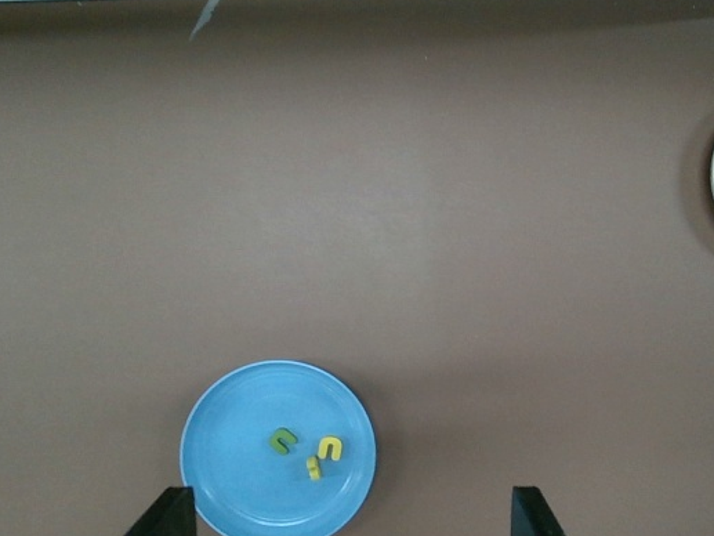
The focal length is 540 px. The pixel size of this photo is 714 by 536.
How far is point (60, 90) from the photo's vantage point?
0.576 metres

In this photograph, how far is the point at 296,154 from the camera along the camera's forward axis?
577 mm

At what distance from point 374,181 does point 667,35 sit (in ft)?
1.210

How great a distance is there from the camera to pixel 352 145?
0.578m

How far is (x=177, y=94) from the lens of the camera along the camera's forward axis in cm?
57.8

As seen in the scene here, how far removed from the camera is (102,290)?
1.870 feet

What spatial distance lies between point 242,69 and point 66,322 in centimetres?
32.1

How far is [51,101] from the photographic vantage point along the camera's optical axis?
0.576m

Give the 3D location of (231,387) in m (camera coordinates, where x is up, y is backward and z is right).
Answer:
(-0.124, -0.555, -0.129)

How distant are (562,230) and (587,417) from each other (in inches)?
8.29

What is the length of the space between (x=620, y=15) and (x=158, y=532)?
2.190ft

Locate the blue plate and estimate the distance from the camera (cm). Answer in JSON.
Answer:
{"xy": [240, 502], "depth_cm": 55.6}

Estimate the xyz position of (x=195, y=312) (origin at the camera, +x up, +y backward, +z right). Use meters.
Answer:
(-0.048, -0.570, -0.169)

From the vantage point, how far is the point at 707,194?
582 mm

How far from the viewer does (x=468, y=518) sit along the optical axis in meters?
0.566
